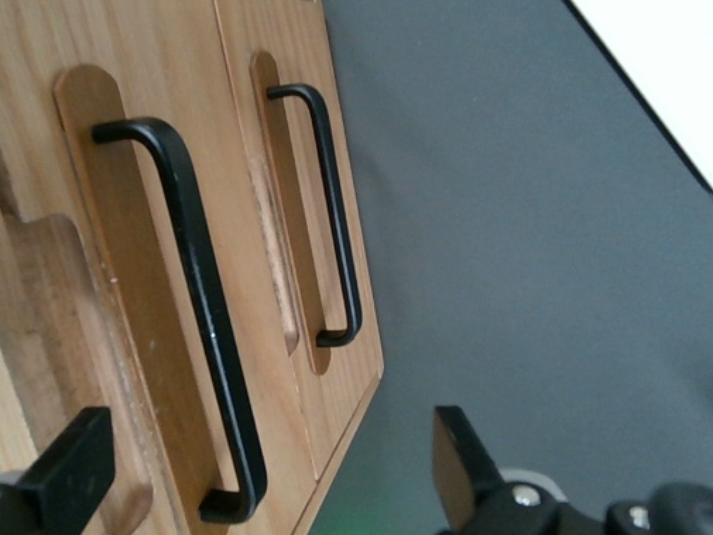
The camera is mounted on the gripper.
How far is the thin black bar handle seen at (220, 507) beyond where the jaws currently end, along the gripper axis?
[A] 63 millimetres
[B] 36 millimetres
[A] 63 millimetres
Give the vertical distance between the gripper's pointing direction and the thin black bar handle seen at (220, 507) in the hand-mounted camera view.
[A] down: 72 millimetres
[B] up: 72 millimetres
[A] down: 72 millimetres
Based on this wrist cam shot, is the thin black bar handle seen at (220, 507) left of where the TCP is now?
[A] Yes
[B] No
[A] Yes
